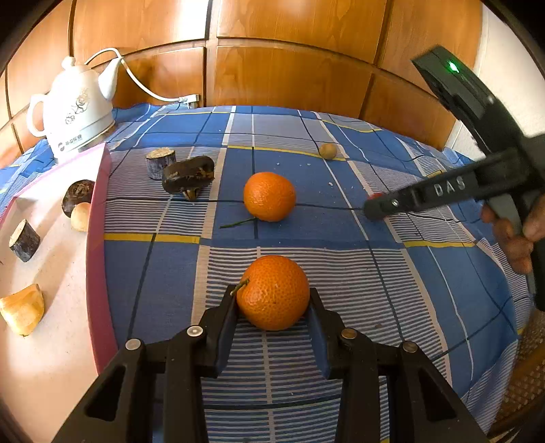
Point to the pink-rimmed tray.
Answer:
(97, 239)

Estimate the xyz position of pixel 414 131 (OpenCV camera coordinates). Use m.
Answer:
(0.437, -0.326, 0.467)

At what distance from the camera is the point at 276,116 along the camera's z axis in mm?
353

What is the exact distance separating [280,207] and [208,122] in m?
0.25

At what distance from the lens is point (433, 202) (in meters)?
0.09

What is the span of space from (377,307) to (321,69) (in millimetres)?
486

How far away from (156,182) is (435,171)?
17.28 inches

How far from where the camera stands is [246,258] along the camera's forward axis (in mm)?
143

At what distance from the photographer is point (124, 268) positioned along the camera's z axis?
0.393 feet

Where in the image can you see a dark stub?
(24, 240)

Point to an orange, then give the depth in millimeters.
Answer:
(274, 307), 91 millimeters

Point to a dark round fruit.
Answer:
(77, 196)

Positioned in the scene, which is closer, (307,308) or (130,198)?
(307,308)

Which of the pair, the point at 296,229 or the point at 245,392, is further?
the point at 296,229

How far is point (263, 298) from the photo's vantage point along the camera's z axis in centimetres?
9.2

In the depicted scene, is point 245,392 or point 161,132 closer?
point 245,392

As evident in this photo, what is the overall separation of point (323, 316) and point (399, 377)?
4.4 cm

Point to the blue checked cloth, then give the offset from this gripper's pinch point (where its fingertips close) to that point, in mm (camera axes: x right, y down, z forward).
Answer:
(341, 273), offset (51, -9, 15)

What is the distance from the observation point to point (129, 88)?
0.31 metres

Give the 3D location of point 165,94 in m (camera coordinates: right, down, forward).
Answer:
(-0.243, -0.329, 0.353)

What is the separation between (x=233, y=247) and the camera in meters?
0.15

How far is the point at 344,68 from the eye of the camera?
34.6 cm

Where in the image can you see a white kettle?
(77, 109)
